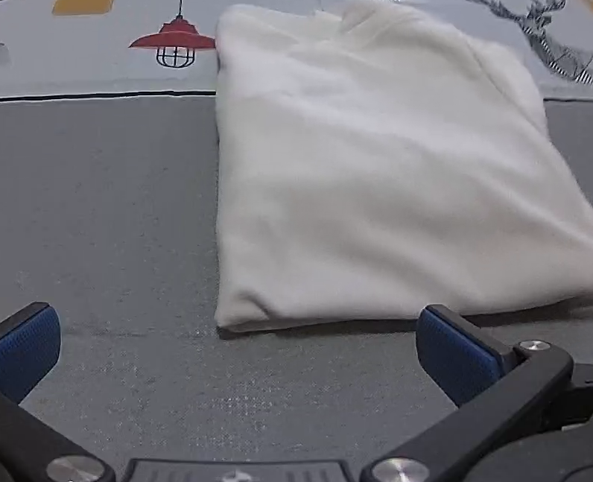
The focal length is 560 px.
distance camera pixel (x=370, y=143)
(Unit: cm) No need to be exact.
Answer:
Approx. 32 cm.
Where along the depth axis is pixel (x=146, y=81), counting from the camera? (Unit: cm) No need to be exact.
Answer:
Approx. 42 cm.
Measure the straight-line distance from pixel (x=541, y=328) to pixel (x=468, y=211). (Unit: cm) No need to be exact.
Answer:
Approx. 9 cm.
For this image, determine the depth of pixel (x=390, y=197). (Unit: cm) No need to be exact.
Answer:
Approx. 31 cm.
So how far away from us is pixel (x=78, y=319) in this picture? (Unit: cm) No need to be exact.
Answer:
Approx. 29 cm.
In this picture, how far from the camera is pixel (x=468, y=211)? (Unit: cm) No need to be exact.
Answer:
Approx. 31 cm.
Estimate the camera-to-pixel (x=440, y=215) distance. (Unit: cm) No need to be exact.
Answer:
Approx. 31 cm.
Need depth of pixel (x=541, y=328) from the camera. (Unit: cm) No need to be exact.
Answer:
Approx. 31 cm.
